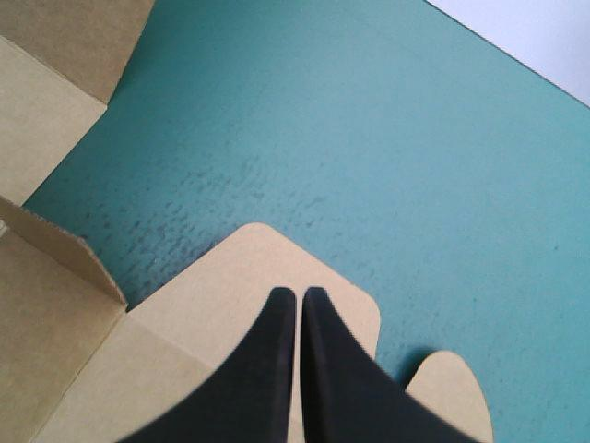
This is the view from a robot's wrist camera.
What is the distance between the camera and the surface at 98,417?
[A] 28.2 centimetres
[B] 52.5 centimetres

A

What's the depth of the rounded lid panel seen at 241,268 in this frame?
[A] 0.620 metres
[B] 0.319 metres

B

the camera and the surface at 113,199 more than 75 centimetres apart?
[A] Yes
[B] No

B

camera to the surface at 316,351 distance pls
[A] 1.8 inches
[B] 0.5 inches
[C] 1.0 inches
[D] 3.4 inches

D

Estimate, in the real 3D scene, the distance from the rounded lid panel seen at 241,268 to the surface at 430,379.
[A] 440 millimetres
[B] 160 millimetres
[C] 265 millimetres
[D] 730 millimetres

B

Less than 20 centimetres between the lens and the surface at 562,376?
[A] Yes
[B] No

B

